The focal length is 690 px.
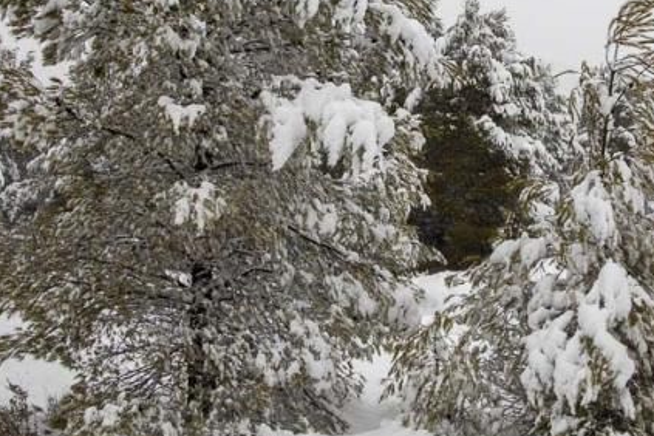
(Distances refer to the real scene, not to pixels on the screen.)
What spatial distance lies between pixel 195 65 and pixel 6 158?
15284 millimetres

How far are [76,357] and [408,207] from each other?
3.08 metres

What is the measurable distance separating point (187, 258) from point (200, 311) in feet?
1.52

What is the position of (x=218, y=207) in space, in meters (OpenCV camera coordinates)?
(-0.79, -0.11, 5.43)

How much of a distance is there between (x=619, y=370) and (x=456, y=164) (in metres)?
15.4

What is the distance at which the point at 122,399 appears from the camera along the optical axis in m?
5.90

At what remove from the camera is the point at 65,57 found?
6.11 metres

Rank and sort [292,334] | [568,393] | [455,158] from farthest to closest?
1. [455,158]
2. [292,334]
3. [568,393]

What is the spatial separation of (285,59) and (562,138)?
69.7 ft

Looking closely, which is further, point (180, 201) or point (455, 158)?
point (455, 158)

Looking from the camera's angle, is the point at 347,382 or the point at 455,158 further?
the point at 455,158

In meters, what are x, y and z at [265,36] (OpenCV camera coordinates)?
(-0.55, -1.66, 6.20)

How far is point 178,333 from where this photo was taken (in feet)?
20.8

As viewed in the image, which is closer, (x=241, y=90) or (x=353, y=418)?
(x=241, y=90)

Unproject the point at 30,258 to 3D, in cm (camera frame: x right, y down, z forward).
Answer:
(-233, 27, 600)

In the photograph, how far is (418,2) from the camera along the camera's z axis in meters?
6.04

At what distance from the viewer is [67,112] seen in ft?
19.5

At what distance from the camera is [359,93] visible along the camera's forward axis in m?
6.35

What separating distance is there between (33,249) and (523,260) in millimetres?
4051

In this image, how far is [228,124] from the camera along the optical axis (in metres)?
5.94

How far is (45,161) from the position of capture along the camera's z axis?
6.38 metres

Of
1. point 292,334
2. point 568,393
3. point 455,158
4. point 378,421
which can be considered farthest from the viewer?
point 455,158

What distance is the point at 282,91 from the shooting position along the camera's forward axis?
5898 mm
